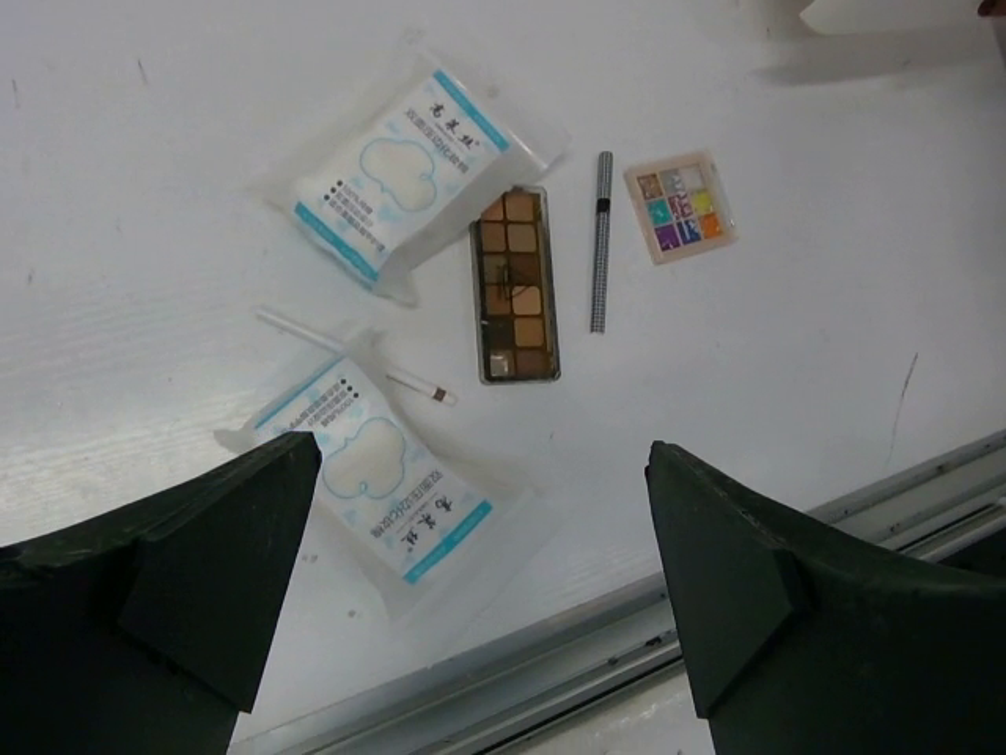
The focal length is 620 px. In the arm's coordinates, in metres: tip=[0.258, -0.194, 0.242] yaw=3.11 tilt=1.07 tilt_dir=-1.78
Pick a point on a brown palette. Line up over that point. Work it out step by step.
Brown palette: at (511, 250)
Spot straight below the gripper: (382, 466)
Gap right in the picture ≈ 0.082 m
Gap up in the picture ≈ 0.141 m
Picture right, in the arm's axes = (cos(yaw), sin(yaw)) = (cos(3.11), sin(3.11)) = (-1.000, 0.032)
Picture up, in the arm's axes = (-sin(yaw), cos(yaw)) = (-0.032, -1.000)
Move = gap right × picture right + gap up × picture up = 0.082 × (-1.000, 0.032) + 0.141 × (-0.032, -1.000) = (-0.087, -0.138) m
New position = tip + move = (0.258, -0.194) + (-0.087, -0.138) = (0.171, -0.332) m
Length of the move = √((-0.087)² + (-0.138)²) = 0.163 m
Lined up before the move (within 0.02 m)? 0.163 ≥ 0.02, so no
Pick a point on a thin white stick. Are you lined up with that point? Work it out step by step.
Thin white stick: at (263, 313)
Spot straight below the gripper: (382, 466)
Gap right in the picture ≈ -0.067 m
Gap up in the picture ≈ 0.087 m
Picture right, in the arm's axes = (cos(yaw), sin(yaw)) = (cos(3.11), sin(3.11)) = (-1.000, 0.032)
Picture up, in the arm's axes = (-sin(yaw), cos(yaw)) = (-0.032, -1.000)
Move = gap right × picture right + gap up × picture up = -0.067 × (-1.000, 0.032) + 0.087 × (-0.032, -1.000) = (0.064, -0.089) m
New position = tip + move = (0.258, -0.194) + (0.064, -0.089) = (0.322, -0.283) m
Length of the move = √(0.064² + (-0.089)²) = 0.110 m
Lined up (within 0.02 m)? 0.110 ≥ 0.02, so no
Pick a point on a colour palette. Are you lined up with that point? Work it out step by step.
Colour palette: at (676, 192)
Spot straight below the gripper: (382, 466)
Gap right in the picture ≈ 0.208 m
Gap up in the picture ≈ 0.201 m
Picture right, in the arm's axes = (cos(yaw), sin(yaw)) = (cos(3.11), sin(3.11)) = (-1.000, 0.032)
Picture up, in the arm's axes = (-sin(yaw), cos(yaw)) = (-0.032, -1.000)
Move = gap right × picture right + gap up × picture up = 0.208 × (-1.000, 0.032) + 0.201 × (-0.032, -1.000) = (-0.214, -0.194) m
New position = tip + move = (0.258, -0.194) + (-0.214, -0.194) = (0.044, -0.388) m
Length of the move = √((-0.214)² + (-0.194)²) = 0.289 m
Lined up (within 0.02 m)? 0.289 ≥ 0.02, so no
